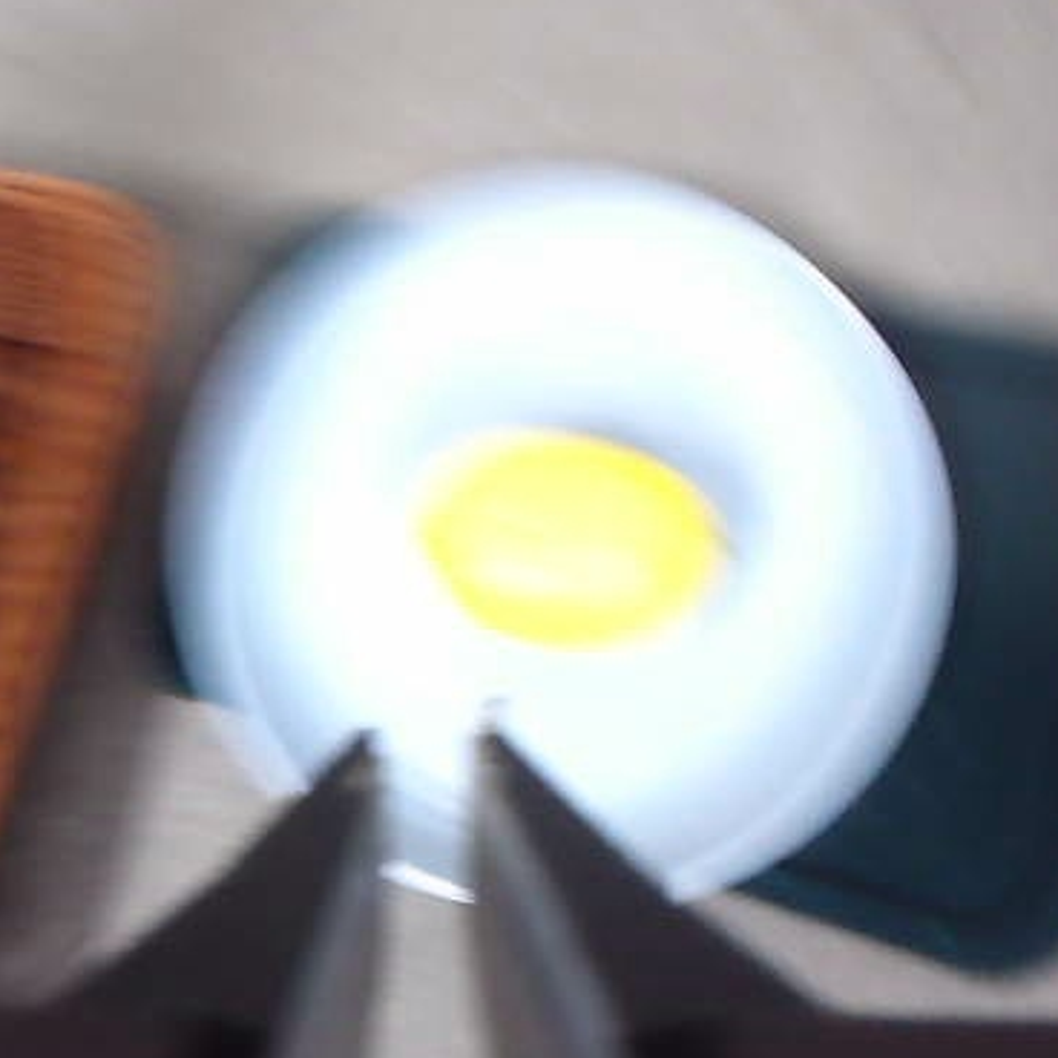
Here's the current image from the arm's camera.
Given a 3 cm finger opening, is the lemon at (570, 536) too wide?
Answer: yes
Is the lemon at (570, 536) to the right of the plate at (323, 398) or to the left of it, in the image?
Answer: right
